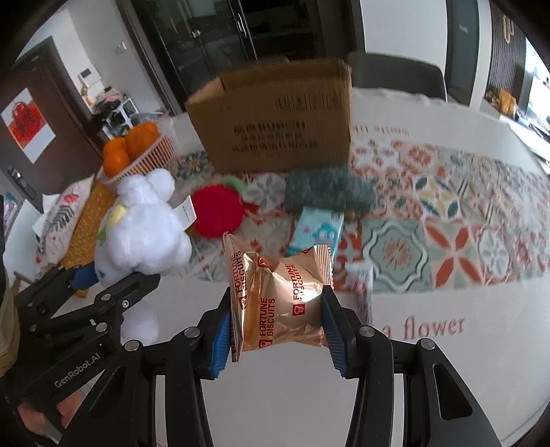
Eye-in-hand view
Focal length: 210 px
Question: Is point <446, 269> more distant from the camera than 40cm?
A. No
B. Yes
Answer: A.

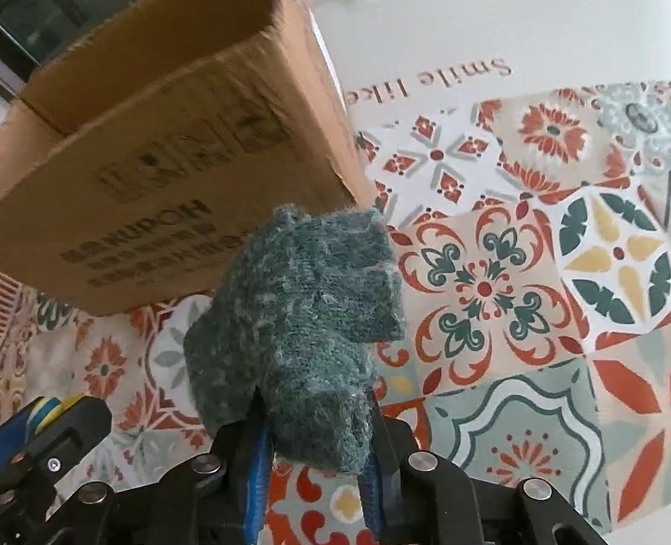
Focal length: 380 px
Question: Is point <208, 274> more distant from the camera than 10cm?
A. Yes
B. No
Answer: A.

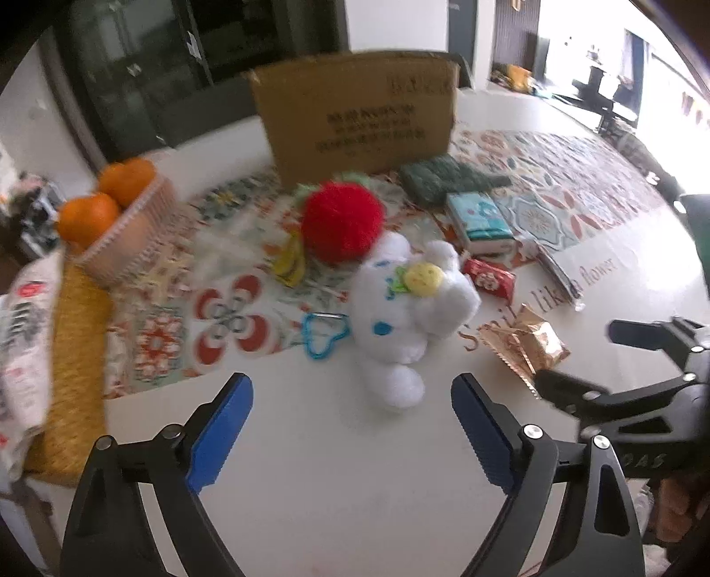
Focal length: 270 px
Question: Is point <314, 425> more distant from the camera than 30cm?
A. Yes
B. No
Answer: B.

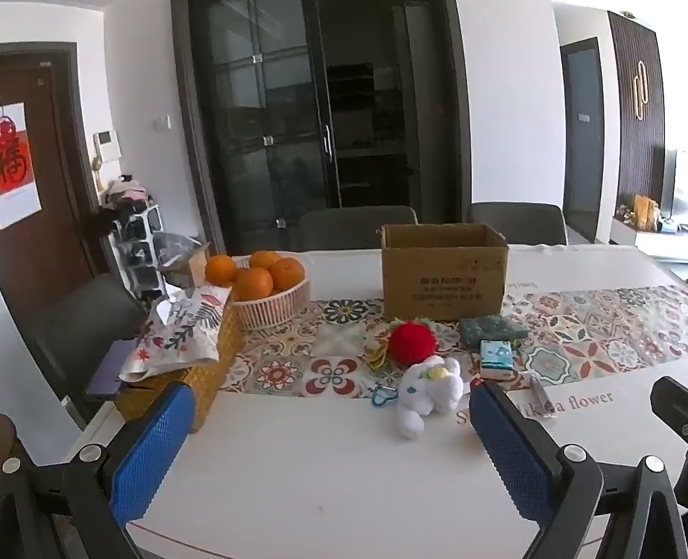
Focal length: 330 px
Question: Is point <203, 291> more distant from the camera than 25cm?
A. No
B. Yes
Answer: B.

